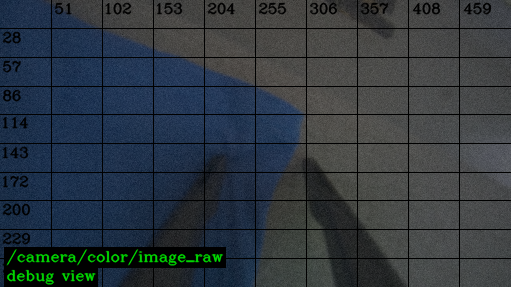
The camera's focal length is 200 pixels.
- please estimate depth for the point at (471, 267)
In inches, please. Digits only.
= 5
